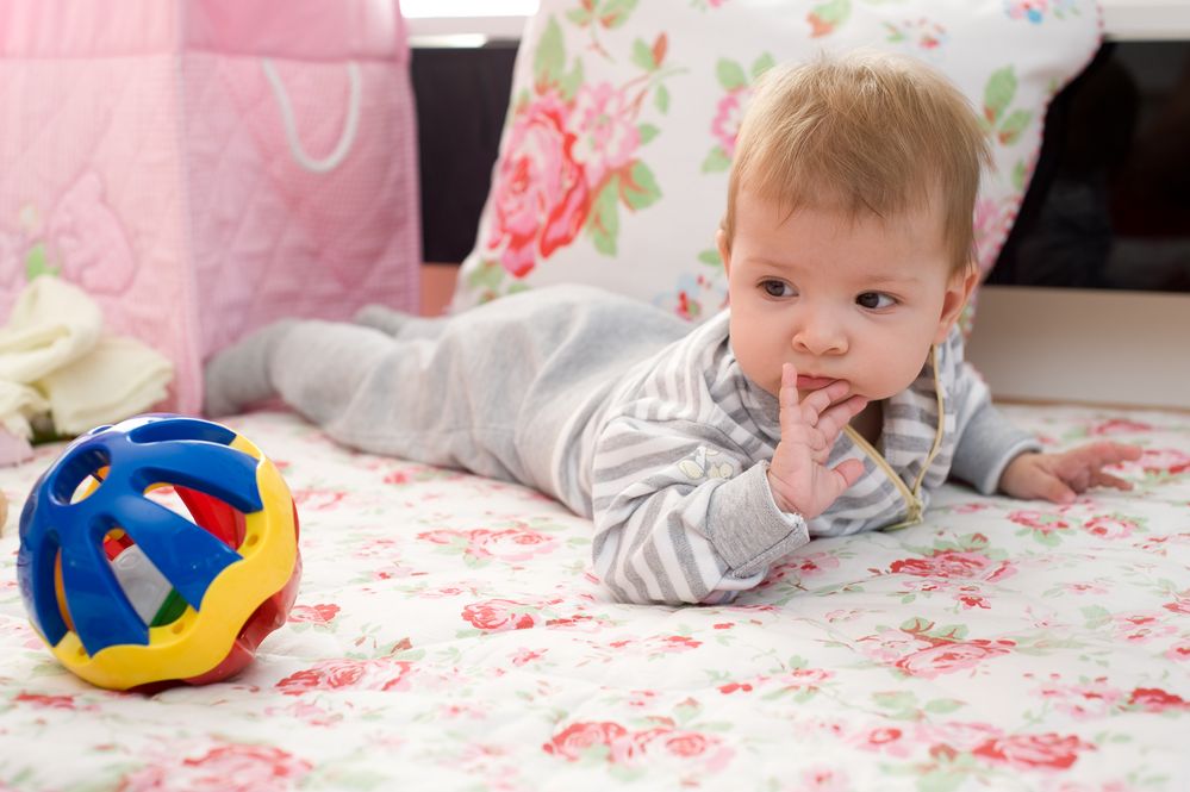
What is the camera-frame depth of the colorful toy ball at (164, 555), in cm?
94.8
